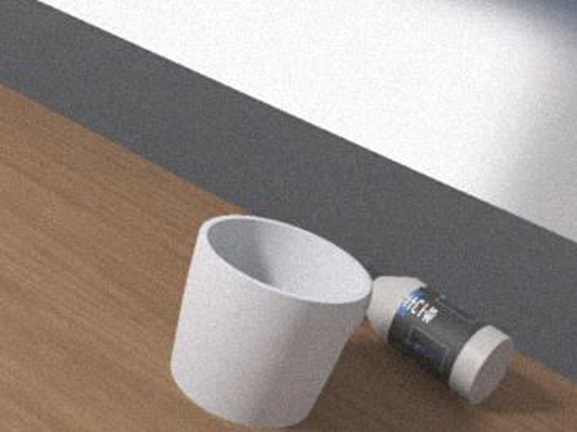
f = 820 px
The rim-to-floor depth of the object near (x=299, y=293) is 7.3 centimetres.
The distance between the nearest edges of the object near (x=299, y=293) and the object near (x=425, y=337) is 4.3 centimetres.
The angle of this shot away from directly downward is 71 deg.
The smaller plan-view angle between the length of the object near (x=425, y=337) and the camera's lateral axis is 43 deg.
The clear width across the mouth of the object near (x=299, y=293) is 8.8 centimetres.
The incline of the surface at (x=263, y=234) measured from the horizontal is 88 deg.
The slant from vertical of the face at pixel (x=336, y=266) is 2 deg.
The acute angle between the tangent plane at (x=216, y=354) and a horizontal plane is 84 deg.
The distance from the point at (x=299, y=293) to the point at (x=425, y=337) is 9.4 centimetres.
